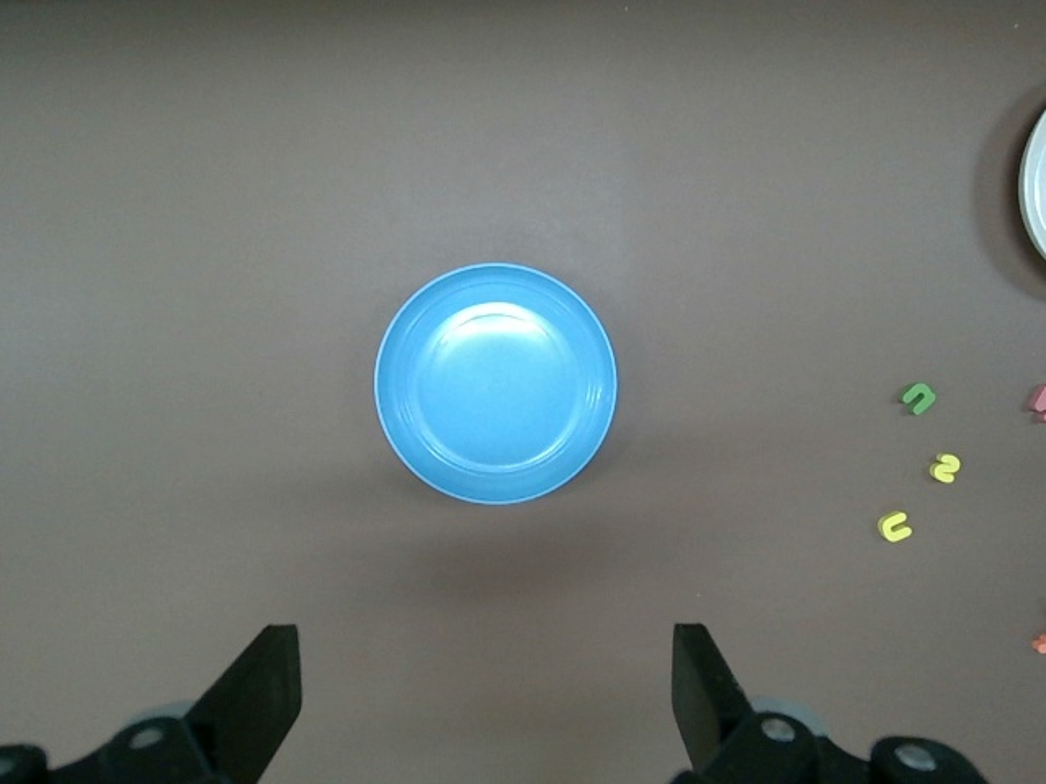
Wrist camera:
The estimated width of the blue plate is 19.6 centimetres.
The distance from the camera to the blue plate is 53.3 centimetres.
